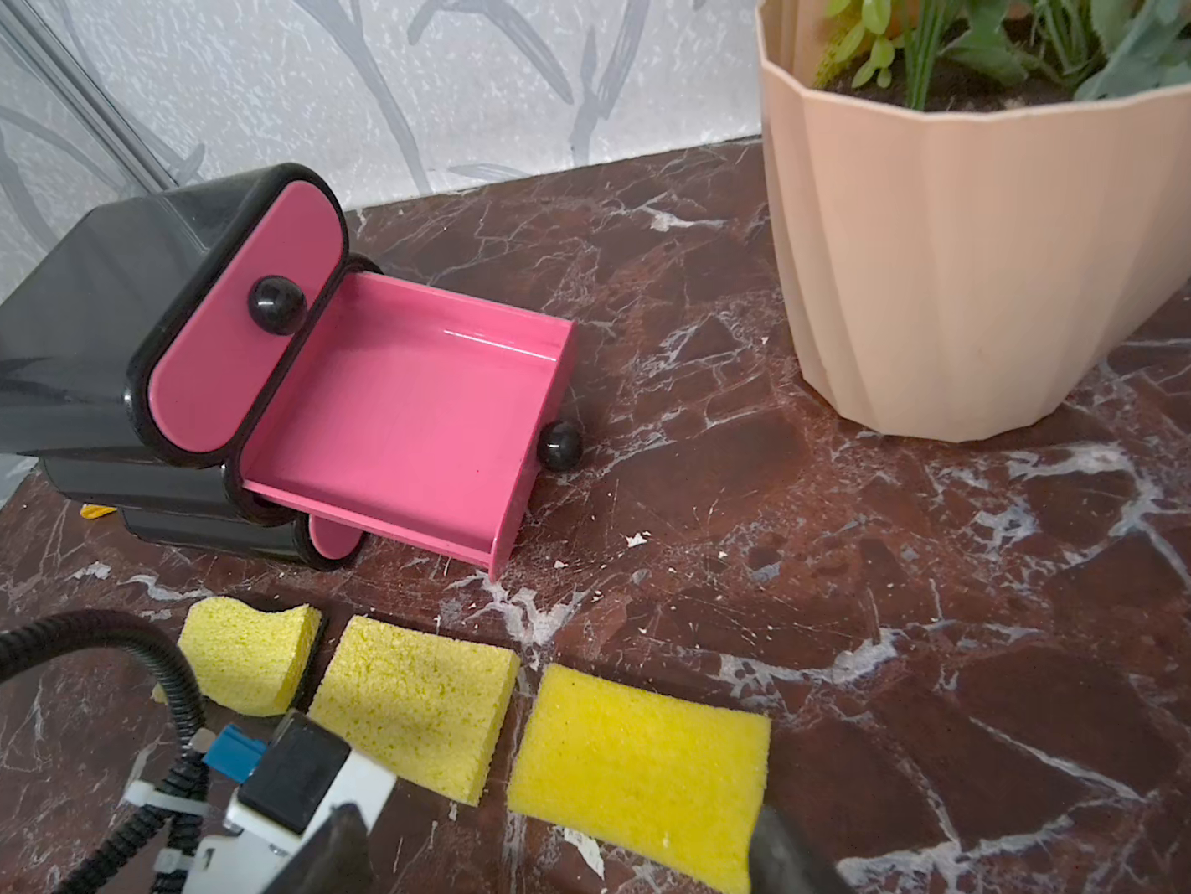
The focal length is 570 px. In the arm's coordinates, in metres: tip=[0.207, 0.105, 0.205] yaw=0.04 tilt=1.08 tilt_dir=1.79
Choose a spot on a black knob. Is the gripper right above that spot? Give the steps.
Black knob: pixel (277, 305)
Where the gripper would land: (693, 879)
Offset right in the image ≈ -0.176 m
Offset up in the image ≈ 0.247 m
Image right, in the arm's axes = (cos(yaw), sin(yaw)) = (cos(0.04), sin(0.04)) = (0.999, 0.040)
Image up, in the arm's axes = (-sin(yaw), cos(yaw)) = (-0.040, 0.999)
Move = offset right × image right + offset up × image up = -0.176 × (0.999, 0.040) + 0.247 × (-0.040, 0.999) = (-0.186, 0.240) m
Goal = tip + move = (0.207, 0.105) + (-0.186, 0.240) = (0.021, 0.345) m
Distance to move = √((-0.186)² + 0.240²) = 0.304 m
Lined up (within 0.02 m)? 0.304 ≥ 0.02, so no
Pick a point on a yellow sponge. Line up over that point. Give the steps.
Yellow sponge: pixel (411, 696)
Where the gripper would land: (693, 879)
Offset right in the image ≈ -0.151 m
Offset up in the image ≈ 0.085 m
Image right, in the arm's axes = (cos(yaw), sin(yaw)) = (cos(0.04), sin(0.04)) = (0.999, 0.040)
Image up, in the arm's axes = (-sin(yaw), cos(yaw)) = (-0.040, 0.999)
Move = offset right × image right + offset up × image up = -0.151 × (0.999, 0.040) + 0.085 × (-0.040, 0.999) = (-0.154, 0.079) m
Goal = tip + move = (0.207, 0.105) + (-0.154, 0.079) = (0.053, 0.184) m
Distance to move = √((-0.154)² + 0.079²) = 0.173 m
Lined up before moving (within 0.02 m)? 0.173 ≥ 0.02, so no
